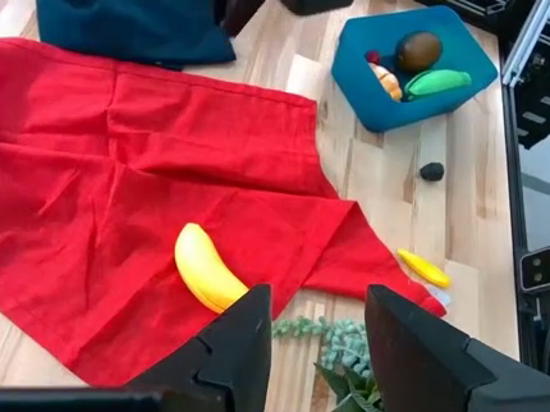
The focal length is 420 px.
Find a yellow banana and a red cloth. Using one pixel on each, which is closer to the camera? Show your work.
Yellow banana: pixel (422, 268), depth ≈ 43.9 cm
Red cloth: pixel (64, 151), depth ≈ 38.5 cm
Depths: 38.5 < 43.9
Closer to the camera: red cloth
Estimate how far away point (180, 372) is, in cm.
6.2
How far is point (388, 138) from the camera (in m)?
0.516
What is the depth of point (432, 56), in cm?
54.0
